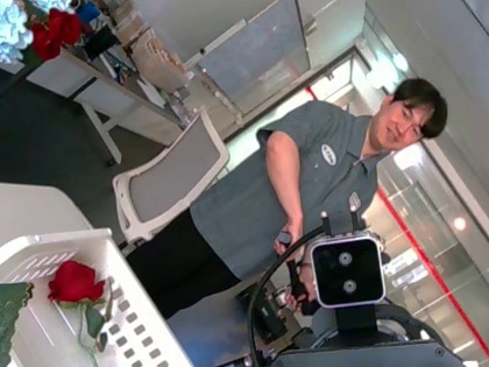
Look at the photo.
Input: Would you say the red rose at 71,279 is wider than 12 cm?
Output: no
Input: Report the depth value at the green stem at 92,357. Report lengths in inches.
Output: I'd estimate 29.3 in.
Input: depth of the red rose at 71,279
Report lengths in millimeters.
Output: The red rose at 71,279 sits about 736 mm away.
